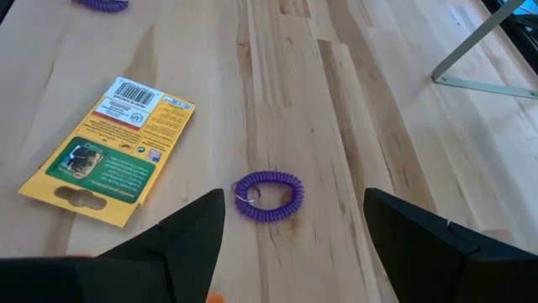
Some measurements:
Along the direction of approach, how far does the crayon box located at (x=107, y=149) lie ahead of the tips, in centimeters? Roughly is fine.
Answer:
9
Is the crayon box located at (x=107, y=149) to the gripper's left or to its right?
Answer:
left
